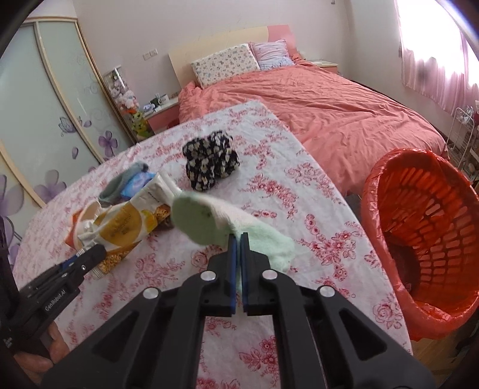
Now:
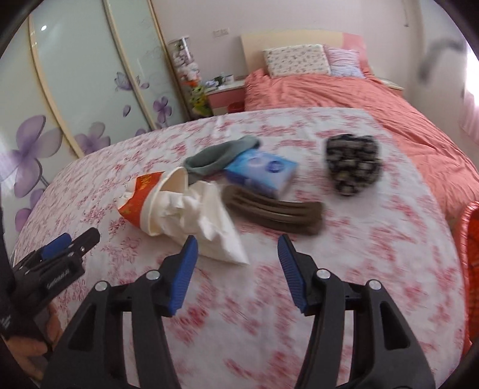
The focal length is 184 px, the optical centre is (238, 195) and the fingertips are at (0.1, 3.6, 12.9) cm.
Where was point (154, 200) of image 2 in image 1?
[77, 228]
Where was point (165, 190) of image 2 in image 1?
[84, 220]
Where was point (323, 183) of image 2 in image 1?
[186, 186]
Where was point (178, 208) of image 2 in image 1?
[86, 229]
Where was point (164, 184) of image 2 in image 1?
[83, 216]
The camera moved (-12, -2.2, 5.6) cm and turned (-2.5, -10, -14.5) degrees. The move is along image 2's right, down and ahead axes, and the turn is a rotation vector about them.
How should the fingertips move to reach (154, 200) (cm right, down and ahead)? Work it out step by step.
Match in image 1: (77, 228)
Lens distortion: too large to triangulate
Estimated depth ≈ 17.3 cm
Right of the camera ≈ -8.5 cm
Down from the camera ≈ 0.5 cm
From the fingertips = (right, down, depth) - fingertips = (-8.5, 0.5, 17.3) - (0.1, 3.6, 12.9) = (-8.6, -3.1, 4.4) cm
Between the fingers? no
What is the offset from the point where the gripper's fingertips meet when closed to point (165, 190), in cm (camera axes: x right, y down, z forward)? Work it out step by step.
Match in image 1: (84, 220)
Lens distortion: too large to triangulate
Estimated depth ≈ 19.3 cm
Right of the camera ≈ -8.1 cm
Down from the camera ≈ -0.6 cm
From the fingertips = (right, down, depth) - fingertips = (-8.1, -0.6, 19.3) - (0.1, 3.6, 12.9) = (-8.2, -4.2, 6.4) cm
Between the fingers? no
